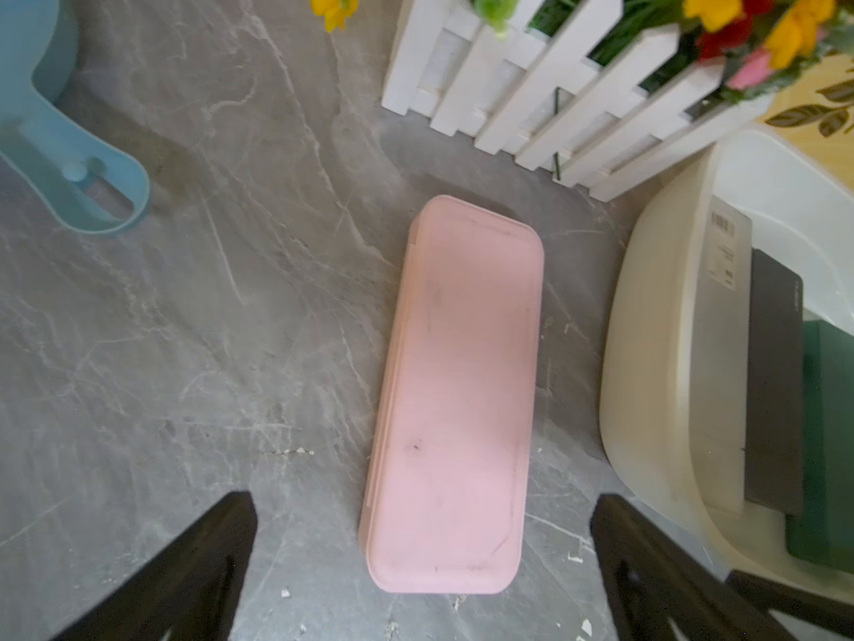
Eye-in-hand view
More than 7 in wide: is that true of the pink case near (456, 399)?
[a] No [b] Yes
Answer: [a] No
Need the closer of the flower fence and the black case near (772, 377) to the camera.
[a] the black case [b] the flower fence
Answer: [b] the flower fence
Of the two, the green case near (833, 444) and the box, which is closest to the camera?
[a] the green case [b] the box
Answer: [b] the box
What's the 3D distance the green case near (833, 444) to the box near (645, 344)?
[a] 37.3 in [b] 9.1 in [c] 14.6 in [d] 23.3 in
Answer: [b] 9.1 in
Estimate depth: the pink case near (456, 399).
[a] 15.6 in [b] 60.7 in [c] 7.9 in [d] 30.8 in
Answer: [c] 7.9 in
